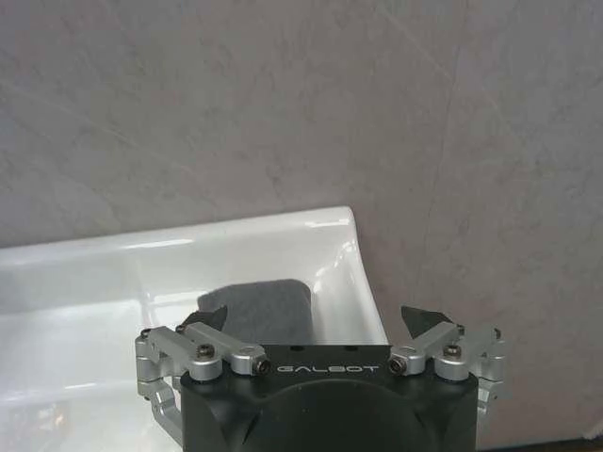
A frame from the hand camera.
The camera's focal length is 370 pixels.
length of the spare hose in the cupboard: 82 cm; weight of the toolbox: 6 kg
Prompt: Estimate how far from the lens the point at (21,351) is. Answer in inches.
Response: 14.1in

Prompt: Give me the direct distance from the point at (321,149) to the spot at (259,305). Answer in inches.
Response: 5.9in

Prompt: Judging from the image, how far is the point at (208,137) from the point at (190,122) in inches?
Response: 0.8in

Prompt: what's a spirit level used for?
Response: checking if a surface is level

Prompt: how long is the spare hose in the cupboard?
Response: the spare hose in the cupboard is 82 cm long.

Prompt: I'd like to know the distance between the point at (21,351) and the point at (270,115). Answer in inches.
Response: 13.1in

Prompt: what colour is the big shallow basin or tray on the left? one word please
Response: white

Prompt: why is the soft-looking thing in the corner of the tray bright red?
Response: it's actually dark grey, not red

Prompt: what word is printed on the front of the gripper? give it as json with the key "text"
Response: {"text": "GALBOT"}

